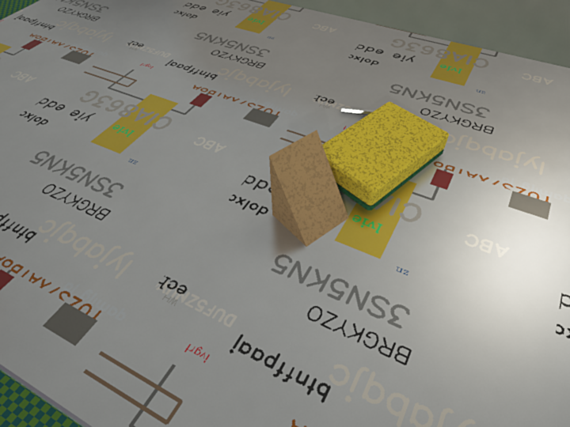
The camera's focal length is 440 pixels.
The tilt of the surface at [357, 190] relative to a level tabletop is 90°.
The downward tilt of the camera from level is 49°.
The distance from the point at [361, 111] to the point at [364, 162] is 0.11 metres.
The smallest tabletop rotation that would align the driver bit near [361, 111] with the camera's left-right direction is 12°.
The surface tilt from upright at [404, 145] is 90°.
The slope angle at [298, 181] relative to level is 57°.
